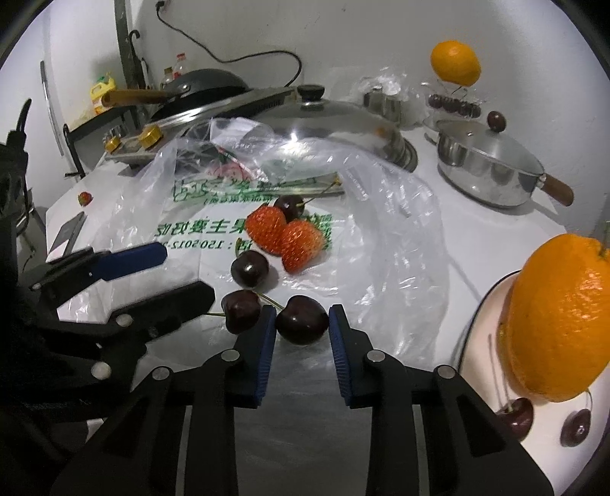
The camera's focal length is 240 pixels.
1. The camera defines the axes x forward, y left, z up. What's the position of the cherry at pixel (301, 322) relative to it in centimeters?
(11.3, 0.0, -3.6)
